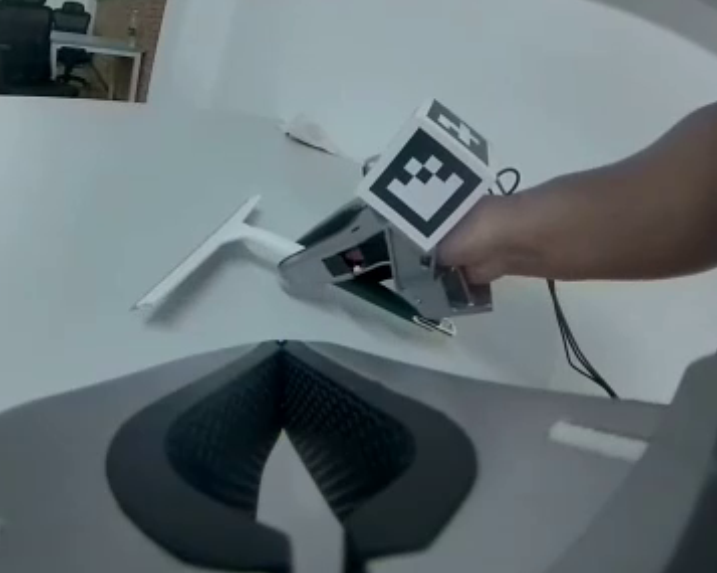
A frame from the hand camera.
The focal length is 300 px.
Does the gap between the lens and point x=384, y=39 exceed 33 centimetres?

yes

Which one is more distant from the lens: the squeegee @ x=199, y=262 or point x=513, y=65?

point x=513, y=65

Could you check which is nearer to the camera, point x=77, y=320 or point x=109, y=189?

point x=77, y=320

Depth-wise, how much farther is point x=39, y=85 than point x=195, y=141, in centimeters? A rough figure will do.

45

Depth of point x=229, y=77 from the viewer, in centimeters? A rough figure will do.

106

